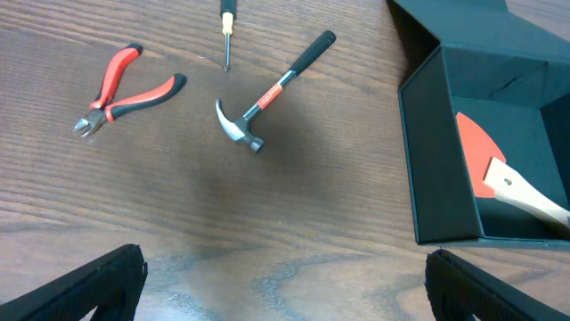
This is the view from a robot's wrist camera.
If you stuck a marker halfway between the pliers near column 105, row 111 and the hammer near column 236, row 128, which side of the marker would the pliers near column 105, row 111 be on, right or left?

left

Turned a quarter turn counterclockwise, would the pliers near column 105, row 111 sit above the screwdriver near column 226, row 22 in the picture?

no

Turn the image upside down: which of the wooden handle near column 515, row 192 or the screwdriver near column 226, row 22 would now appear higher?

the wooden handle

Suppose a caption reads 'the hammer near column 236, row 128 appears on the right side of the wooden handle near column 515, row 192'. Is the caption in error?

yes

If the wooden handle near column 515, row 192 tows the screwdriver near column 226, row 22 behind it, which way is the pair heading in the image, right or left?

right

